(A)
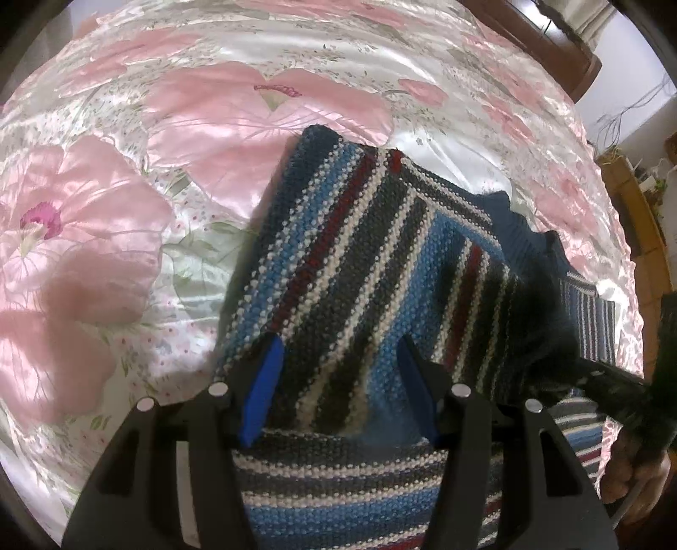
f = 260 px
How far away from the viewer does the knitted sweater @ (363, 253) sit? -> approximately 0.145 metres
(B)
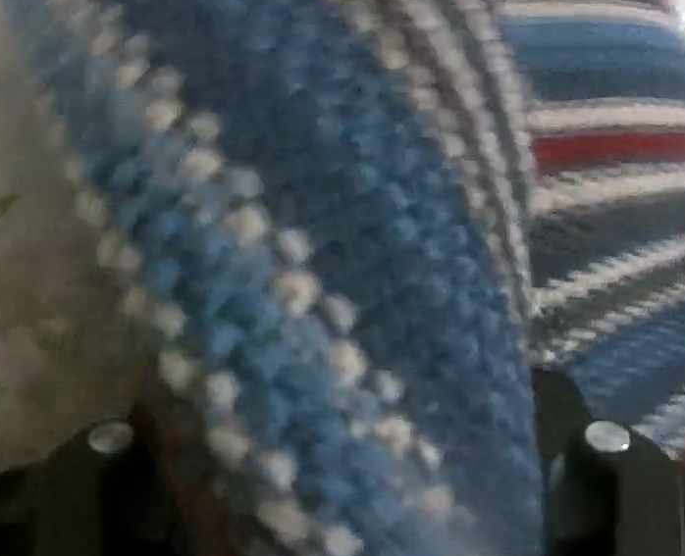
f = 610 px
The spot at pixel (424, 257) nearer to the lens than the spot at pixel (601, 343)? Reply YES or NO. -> YES
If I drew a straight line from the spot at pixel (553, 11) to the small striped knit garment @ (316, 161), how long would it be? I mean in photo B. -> approximately 0.125 metres
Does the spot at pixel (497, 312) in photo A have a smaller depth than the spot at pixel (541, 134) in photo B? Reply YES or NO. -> NO
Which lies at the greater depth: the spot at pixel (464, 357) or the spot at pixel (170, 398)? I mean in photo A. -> the spot at pixel (464, 357)
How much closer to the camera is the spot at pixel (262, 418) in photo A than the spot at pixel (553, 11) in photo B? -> 0.077 metres
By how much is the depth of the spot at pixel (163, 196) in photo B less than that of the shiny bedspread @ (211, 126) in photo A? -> 0.078 metres
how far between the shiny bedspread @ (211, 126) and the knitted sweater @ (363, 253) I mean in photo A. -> approximately 0.134 metres
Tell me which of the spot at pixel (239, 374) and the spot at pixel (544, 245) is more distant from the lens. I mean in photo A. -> the spot at pixel (544, 245)
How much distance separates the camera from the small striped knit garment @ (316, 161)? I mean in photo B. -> approximately 0.066 metres
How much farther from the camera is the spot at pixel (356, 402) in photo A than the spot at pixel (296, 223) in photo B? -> 0.056 metres
